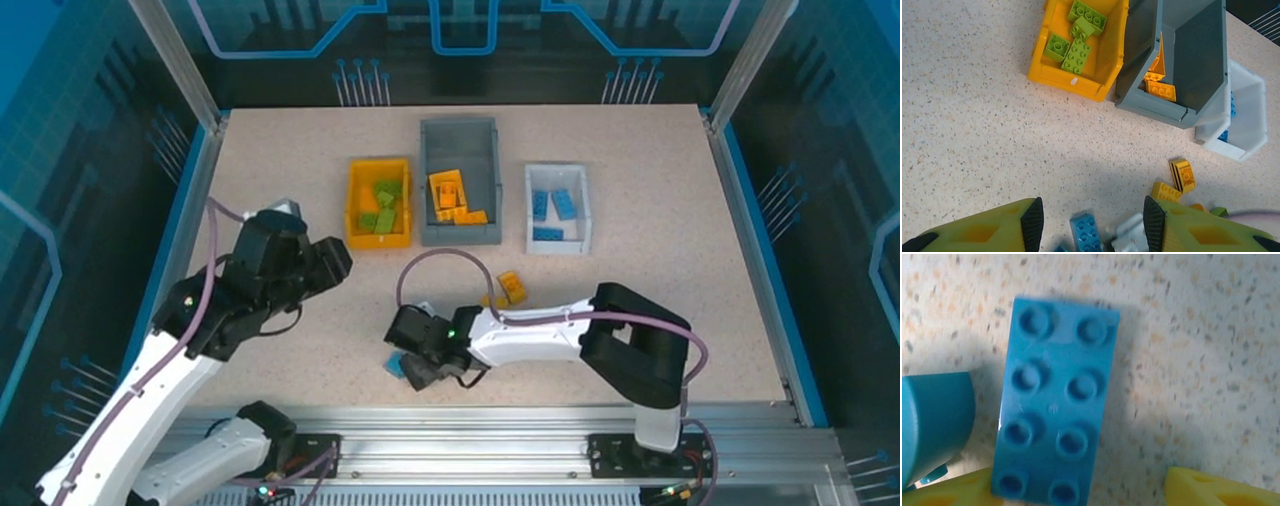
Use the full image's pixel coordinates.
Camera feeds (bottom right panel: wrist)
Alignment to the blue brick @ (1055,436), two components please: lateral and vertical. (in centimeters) left by 0.9 cm and up by 2.6 cm
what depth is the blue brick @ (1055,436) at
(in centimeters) 7.5 cm
